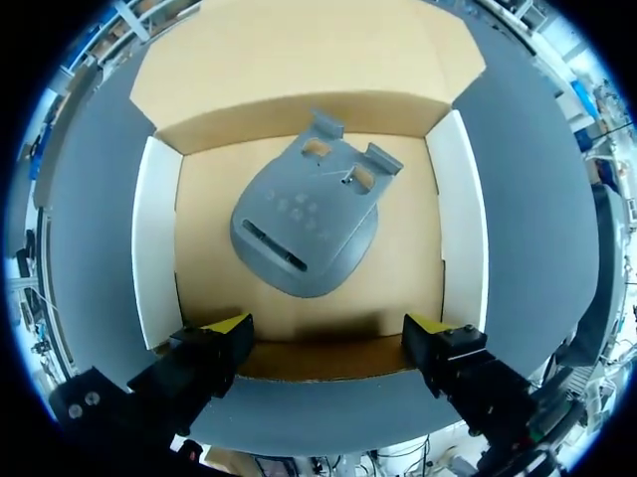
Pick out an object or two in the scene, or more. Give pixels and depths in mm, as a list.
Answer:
- cardboard box (157, 249): 108 mm
- grey metal phone stand (304, 224): 112 mm

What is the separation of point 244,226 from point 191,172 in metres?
0.07

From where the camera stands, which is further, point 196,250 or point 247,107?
point 196,250

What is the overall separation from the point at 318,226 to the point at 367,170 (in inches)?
1.74

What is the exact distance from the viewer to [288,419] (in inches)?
4.90

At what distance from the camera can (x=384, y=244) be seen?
5.10 inches

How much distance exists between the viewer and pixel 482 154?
13.4cm

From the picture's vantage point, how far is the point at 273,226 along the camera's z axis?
112mm

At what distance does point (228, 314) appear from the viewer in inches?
4.99

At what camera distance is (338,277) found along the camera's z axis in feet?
0.40

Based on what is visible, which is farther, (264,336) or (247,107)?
(264,336)

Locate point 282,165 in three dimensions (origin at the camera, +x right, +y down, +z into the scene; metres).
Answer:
(-0.027, -0.048, 0.116)

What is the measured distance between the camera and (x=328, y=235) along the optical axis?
0.11 meters

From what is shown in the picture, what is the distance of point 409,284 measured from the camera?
0.421 ft

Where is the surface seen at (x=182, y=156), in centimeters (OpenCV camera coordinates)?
(-11.9, -7.3, 13.0)

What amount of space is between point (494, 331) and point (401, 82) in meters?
0.20

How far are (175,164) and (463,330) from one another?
208 millimetres
